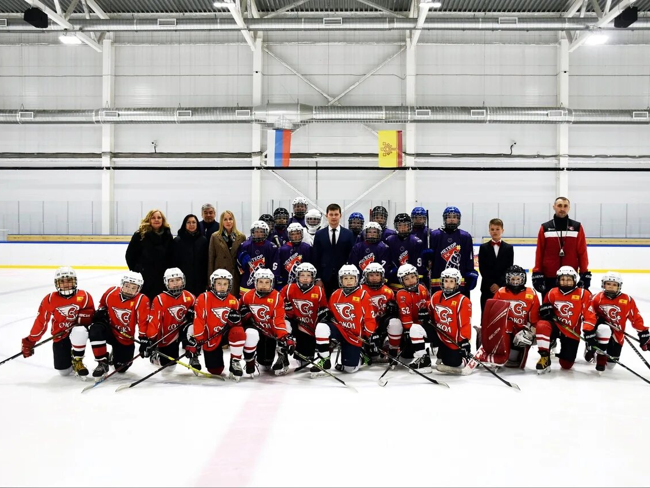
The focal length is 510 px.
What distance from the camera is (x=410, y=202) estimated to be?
15525 millimetres

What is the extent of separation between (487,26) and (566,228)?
1069 centimetres

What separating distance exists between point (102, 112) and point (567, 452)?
15.9 m

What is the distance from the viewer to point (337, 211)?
15.9 feet

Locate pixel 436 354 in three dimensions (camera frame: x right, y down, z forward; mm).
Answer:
(1033, 1022, 4746)

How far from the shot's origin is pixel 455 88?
15836 mm

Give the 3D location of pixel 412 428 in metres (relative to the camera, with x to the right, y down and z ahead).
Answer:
(0.50, 1.05, 2.91)

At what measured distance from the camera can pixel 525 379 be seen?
3914 millimetres

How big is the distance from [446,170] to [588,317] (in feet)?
39.9

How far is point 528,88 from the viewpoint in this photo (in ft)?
51.9

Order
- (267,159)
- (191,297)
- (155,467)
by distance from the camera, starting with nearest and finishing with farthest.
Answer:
(155,467) → (191,297) → (267,159)

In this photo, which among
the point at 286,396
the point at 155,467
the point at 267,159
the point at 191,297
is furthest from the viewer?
the point at 267,159

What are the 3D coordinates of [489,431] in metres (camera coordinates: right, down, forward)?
(0.91, 1.04, 2.85)

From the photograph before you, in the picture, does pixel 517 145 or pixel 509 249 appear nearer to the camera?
pixel 509 249

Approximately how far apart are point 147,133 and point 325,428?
1507 centimetres

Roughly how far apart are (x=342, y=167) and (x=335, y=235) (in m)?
11.0

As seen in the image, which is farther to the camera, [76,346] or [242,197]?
[242,197]

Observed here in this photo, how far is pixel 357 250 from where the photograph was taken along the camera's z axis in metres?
4.79

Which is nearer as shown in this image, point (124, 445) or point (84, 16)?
point (124, 445)

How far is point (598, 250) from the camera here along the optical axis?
12.8 m

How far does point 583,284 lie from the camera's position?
442 cm

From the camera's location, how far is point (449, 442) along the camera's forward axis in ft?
8.82

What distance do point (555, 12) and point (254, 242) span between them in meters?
14.6
